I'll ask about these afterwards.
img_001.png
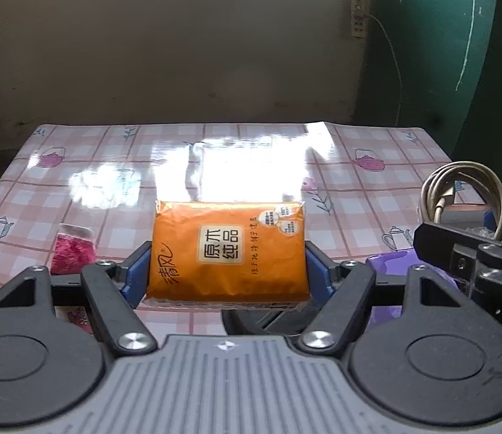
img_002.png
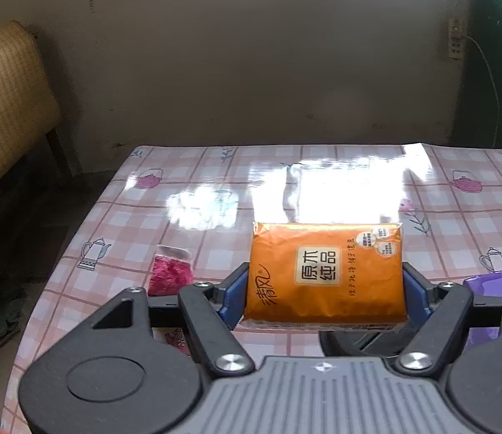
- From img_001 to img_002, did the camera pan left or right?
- Left.
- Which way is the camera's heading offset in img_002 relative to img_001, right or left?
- Left.
